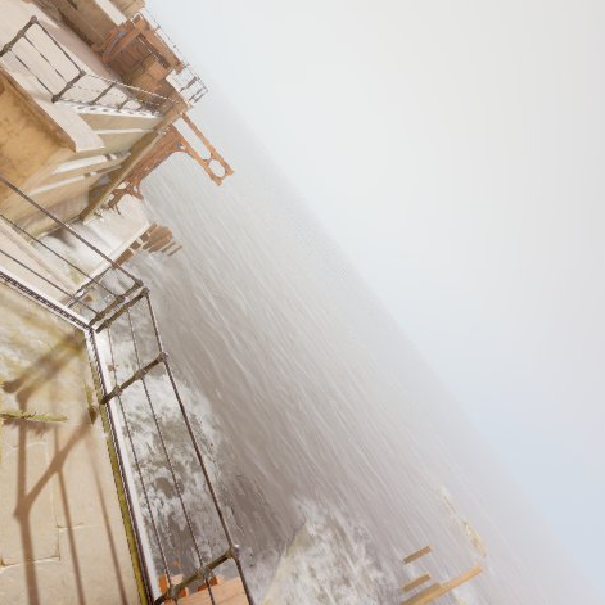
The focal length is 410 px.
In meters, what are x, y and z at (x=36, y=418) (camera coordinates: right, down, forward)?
(-2.60, 1.13, 4.12)

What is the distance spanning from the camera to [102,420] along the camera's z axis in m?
4.83

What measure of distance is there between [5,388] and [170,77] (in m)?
18.7

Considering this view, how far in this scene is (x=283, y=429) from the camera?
29133 millimetres

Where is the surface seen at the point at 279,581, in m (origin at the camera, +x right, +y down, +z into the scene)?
(-0.92, 11.19, 16.63)

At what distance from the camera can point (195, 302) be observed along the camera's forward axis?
1206 inches

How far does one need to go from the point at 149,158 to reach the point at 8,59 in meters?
11.7

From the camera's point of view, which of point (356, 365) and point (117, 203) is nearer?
point (117, 203)

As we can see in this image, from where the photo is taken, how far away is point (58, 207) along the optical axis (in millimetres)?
15605

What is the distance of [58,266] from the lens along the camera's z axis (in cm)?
1534

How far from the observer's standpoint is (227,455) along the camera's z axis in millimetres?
21296

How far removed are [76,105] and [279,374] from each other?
2910 cm

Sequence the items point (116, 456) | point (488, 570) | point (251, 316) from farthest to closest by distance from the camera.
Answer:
point (488, 570), point (251, 316), point (116, 456)

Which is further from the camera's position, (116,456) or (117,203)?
(117,203)

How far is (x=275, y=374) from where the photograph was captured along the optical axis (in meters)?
35.1

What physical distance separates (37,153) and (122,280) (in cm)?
1697

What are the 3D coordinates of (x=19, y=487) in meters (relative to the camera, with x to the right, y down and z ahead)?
(-2.40, 1.57, 3.59)

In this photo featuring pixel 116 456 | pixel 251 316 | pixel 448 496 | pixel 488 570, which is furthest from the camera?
pixel 448 496

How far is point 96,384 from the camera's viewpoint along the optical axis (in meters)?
5.13

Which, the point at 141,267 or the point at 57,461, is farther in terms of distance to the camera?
the point at 141,267

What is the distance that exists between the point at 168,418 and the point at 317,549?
10610 millimetres

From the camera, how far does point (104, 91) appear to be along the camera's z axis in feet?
31.4

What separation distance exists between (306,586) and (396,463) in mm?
36124
